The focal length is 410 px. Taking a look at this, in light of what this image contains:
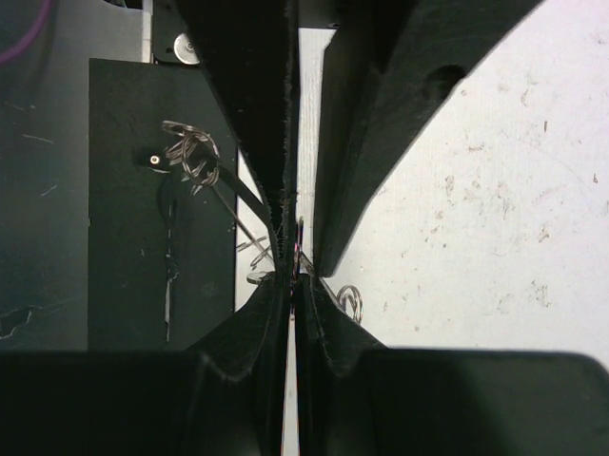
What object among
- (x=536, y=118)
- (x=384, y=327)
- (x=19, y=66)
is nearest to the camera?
(x=19, y=66)

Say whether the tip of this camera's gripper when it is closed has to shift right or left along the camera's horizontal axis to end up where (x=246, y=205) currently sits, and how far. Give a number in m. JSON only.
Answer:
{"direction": "left", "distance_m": 0.051}

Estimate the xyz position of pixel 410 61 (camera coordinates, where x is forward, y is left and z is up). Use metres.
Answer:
(0.072, -0.018, 0.029)

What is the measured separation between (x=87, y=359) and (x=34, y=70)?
0.41 metres

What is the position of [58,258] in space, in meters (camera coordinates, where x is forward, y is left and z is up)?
(0.364, 0.220, -0.028)

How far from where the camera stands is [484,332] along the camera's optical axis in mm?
464

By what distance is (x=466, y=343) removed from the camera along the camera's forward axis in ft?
1.51

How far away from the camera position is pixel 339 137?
0.10m

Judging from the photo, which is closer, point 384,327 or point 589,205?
point 384,327

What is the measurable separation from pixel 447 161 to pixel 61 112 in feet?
1.25

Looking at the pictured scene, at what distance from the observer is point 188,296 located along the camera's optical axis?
39.0cm

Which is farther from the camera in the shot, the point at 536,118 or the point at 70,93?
the point at 536,118

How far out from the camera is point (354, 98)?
0.08 meters

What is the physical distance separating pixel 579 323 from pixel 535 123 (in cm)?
24.4

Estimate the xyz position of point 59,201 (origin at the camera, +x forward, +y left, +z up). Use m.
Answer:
(0.362, 0.218, 0.023)

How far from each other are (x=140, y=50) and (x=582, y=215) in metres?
0.51

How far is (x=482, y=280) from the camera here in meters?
0.46

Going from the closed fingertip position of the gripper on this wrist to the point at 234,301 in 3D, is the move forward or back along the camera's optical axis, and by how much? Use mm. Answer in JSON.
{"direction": "forward", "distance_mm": 252}

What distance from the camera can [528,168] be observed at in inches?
18.40

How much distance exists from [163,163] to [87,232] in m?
0.09

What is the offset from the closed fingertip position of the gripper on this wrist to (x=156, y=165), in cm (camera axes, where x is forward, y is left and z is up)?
(22.7, 13.1, 7.5)

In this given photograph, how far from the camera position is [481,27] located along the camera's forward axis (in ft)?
0.22

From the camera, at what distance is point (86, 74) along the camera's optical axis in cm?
36.2

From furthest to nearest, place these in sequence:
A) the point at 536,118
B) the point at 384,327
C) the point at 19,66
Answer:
the point at 536,118
the point at 384,327
the point at 19,66

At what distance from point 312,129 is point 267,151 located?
36.1cm

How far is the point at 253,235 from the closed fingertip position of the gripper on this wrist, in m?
0.26

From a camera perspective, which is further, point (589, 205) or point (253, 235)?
point (589, 205)
